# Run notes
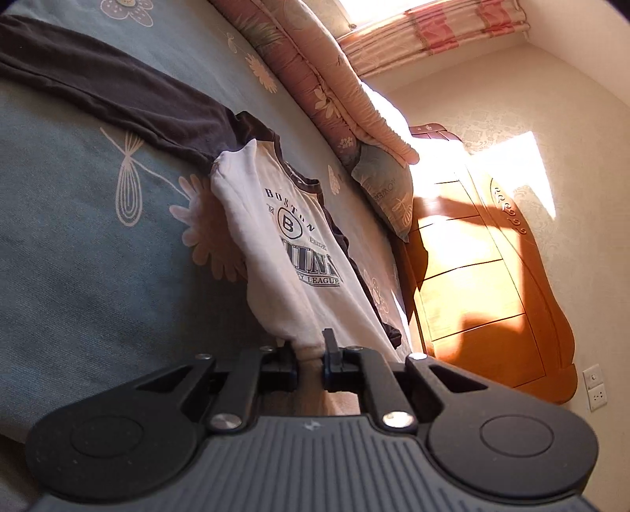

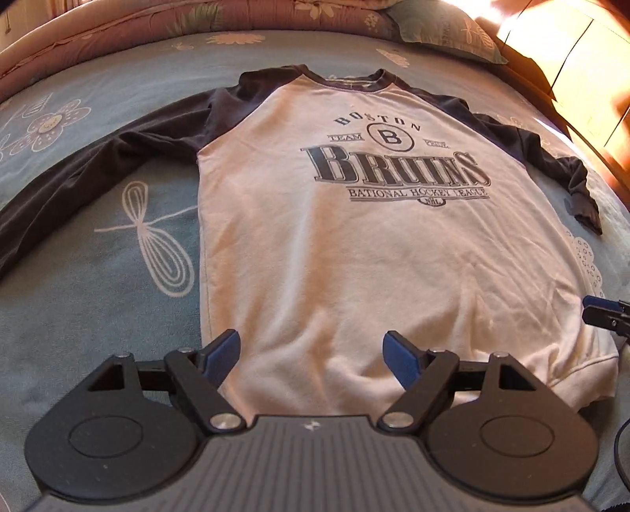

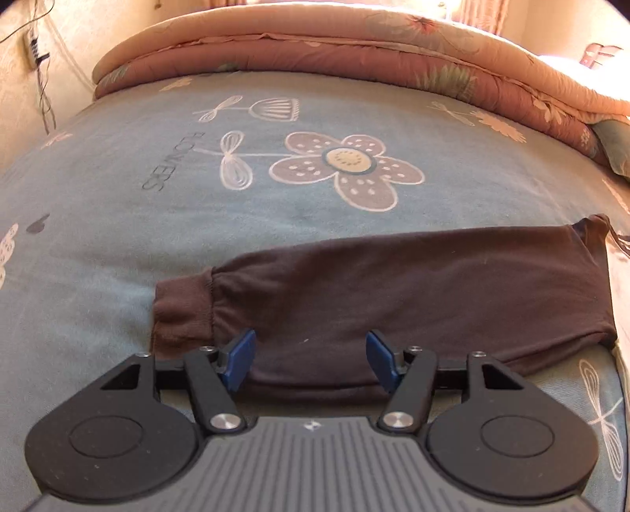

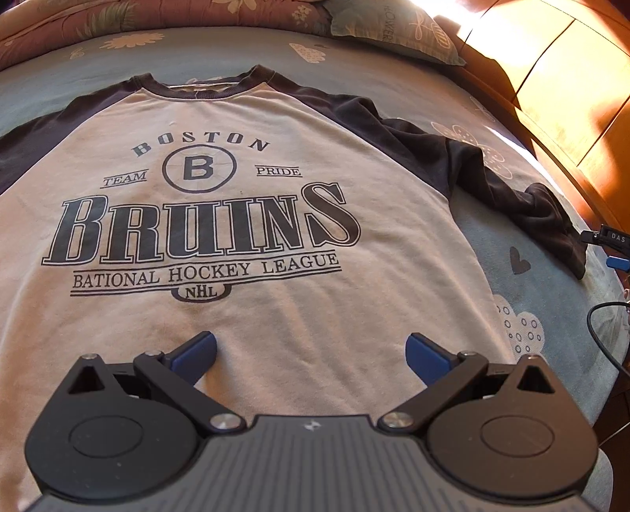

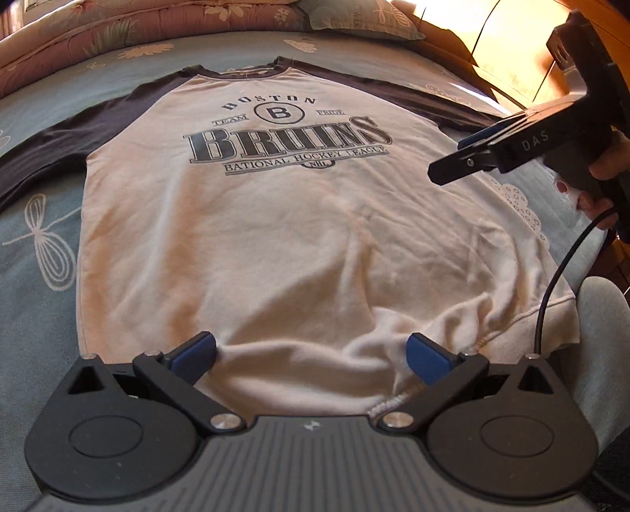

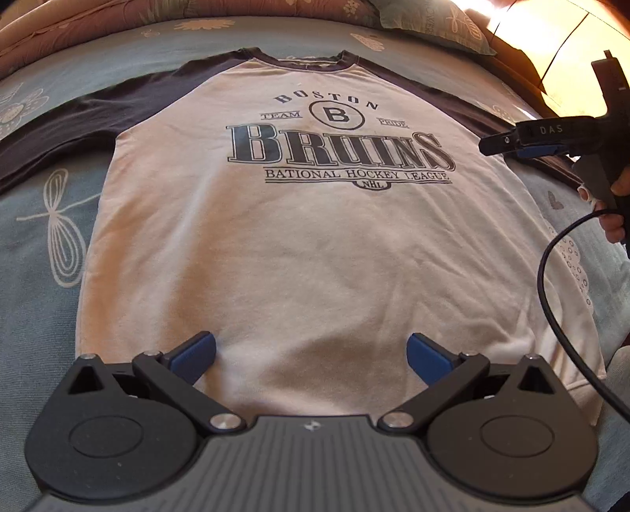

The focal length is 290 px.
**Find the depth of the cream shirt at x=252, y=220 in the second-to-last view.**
Approximately 209 mm.

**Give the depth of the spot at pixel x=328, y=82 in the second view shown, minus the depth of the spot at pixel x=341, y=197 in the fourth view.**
163 mm.

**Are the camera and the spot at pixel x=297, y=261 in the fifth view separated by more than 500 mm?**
Nope.

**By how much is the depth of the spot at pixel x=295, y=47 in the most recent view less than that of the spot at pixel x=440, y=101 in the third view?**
148 mm.

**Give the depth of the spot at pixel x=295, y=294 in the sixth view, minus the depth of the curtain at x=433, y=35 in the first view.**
-1565 mm.

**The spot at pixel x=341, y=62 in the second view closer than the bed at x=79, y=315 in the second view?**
Nope.

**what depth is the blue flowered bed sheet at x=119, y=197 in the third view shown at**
Approximately 265 mm.

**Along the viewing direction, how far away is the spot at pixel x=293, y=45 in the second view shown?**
Approximately 540 mm.

